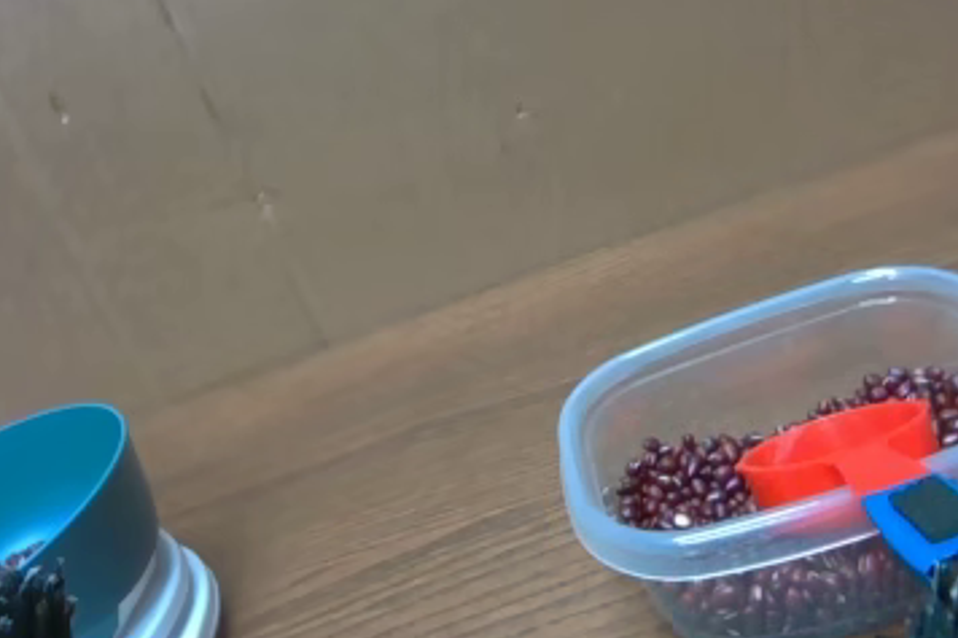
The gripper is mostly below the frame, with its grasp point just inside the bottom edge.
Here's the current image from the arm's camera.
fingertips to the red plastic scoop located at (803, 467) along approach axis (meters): 0.158
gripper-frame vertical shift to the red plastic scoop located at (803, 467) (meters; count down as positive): 0.093
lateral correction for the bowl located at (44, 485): left
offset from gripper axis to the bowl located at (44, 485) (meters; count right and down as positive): (-0.230, 0.199)
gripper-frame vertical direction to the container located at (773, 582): down
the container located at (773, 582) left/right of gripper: right
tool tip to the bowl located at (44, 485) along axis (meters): 0.288
